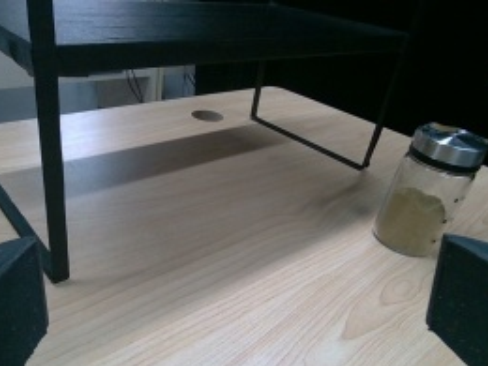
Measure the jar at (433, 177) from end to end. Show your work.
Real span ≈ 14.6 cm
Opposite edges: (397, 252), (458, 127)
Span in the image = √((458 - 397)² + (252 - 127)²) = 139 px
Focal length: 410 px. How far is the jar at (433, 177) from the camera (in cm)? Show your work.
Depth = focal length × real span / span in the image = 410 × 14.6 / 139 = 43.1 cm
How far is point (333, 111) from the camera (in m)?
0.967
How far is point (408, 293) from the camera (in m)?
0.422
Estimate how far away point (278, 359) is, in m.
0.334
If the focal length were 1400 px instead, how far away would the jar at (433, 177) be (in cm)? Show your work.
Depth = focal length × real span / span in the image = 1400 × 14.6 / 139 = 147.1 cm
